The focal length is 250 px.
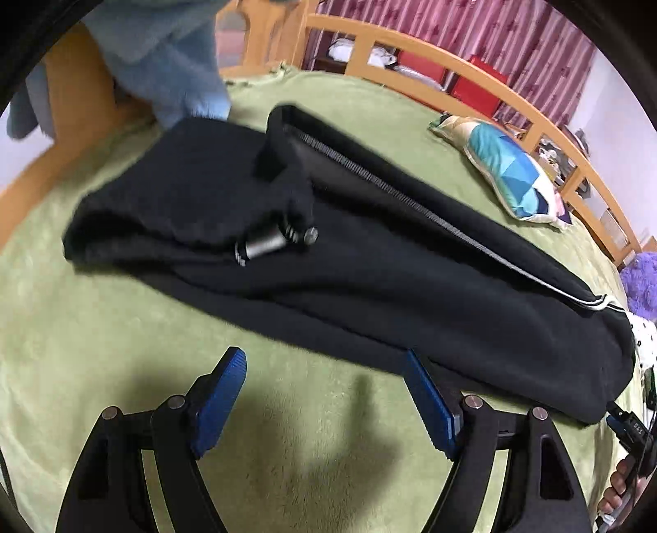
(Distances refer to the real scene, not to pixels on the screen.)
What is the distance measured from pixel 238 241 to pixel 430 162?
38.2 centimetres

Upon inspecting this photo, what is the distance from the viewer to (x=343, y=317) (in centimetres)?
15.8

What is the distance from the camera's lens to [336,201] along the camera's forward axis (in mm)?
197

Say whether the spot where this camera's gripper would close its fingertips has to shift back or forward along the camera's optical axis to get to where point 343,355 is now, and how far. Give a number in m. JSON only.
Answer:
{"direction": "forward", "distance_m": 0.023}

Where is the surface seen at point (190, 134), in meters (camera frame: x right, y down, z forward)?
(-0.153, -0.171, 0.219)

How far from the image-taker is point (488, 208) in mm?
345

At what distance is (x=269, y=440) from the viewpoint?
11.6 centimetres

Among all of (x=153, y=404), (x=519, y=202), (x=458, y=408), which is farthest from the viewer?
(x=519, y=202)

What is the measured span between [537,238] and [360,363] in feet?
1.531

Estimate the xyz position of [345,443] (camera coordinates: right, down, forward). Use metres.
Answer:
(0.011, 0.091, 0.124)

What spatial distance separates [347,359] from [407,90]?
2.809 feet

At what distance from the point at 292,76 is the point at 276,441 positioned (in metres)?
0.833

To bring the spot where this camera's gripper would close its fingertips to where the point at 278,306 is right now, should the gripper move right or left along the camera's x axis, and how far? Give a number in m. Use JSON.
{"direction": "left", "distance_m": 0.030}

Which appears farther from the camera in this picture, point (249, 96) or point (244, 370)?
point (249, 96)

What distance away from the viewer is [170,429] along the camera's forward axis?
55 mm

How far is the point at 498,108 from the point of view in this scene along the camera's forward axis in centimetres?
122.1

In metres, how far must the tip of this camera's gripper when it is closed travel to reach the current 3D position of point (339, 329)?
0.031

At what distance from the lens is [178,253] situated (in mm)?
147

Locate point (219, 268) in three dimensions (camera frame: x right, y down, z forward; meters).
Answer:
(-0.068, -0.011, 0.153)

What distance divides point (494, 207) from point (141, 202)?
1.624ft

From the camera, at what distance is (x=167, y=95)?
0.705ft

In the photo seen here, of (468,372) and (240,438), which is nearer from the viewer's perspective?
(240,438)

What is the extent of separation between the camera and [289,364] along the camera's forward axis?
14.5cm

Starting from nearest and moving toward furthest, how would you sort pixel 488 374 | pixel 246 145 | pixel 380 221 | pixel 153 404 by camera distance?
pixel 153 404 → pixel 488 374 → pixel 380 221 → pixel 246 145

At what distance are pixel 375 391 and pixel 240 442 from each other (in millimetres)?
87

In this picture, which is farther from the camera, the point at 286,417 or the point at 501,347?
the point at 501,347

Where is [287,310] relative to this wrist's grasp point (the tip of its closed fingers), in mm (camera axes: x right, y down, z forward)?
(-24, -19, 29)
